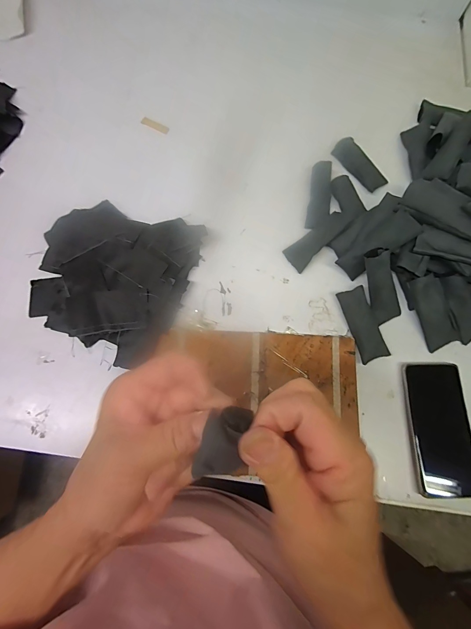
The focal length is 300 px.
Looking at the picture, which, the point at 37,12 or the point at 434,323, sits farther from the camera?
the point at 37,12

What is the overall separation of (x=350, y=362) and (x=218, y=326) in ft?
0.611

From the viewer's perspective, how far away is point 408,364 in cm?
41.1

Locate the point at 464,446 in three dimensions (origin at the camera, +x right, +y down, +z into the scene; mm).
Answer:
(294, 169, 389)

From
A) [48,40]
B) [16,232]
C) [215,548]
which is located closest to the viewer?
[215,548]

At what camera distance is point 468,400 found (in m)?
0.401

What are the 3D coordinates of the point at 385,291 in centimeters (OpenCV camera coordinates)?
(20.2, -3.0, 40.6)

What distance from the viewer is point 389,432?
39.7 cm

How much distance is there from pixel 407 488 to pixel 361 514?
0.319 metres

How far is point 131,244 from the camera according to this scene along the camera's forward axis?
42.4cm

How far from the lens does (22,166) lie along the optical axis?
0.491 m

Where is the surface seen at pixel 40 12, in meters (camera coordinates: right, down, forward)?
(-0.375, -0.578, 0.579)

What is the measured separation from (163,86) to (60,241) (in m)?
0.344

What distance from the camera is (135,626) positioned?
208 millimetres

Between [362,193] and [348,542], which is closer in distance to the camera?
[348,542]

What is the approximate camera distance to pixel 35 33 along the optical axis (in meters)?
0.569

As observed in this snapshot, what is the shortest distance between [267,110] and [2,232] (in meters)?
0.481

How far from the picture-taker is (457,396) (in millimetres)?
403

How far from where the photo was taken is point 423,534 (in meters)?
1.038

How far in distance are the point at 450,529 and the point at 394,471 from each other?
3.281ft

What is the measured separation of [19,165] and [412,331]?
26.06 inches

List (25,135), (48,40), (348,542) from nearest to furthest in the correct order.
(348,542)
(25,135)
(48,40)

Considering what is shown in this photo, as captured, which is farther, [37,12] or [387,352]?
[37,12]
